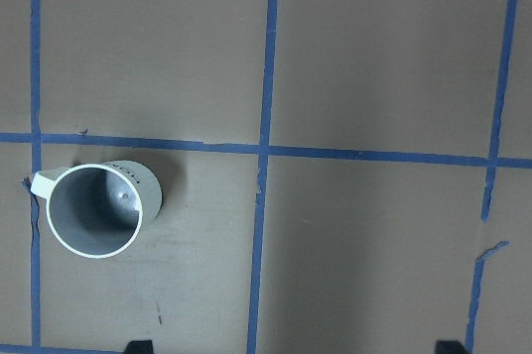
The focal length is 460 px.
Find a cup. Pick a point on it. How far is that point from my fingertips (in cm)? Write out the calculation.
Where the fingertips would meet: pixel (290, 352), depth ≈ 16.0 cm
Cup: pixel (100, 204), depth ≈ 49.3 cm
Ahead = object depth − fingertip depth = 49.3 − 16.0 = 33.3 cm
Right of the fingertips ≈ -17.7 cm
Down from the fingertips ≈ -3.9 cm
Distance = √(ahead² + right² + down²) = √(33.3² + (-17.7)² + (-3.9)²) = 37.9 cm
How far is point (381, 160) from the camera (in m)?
0.484
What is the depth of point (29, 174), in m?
0.491
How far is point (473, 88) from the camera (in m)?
0.474
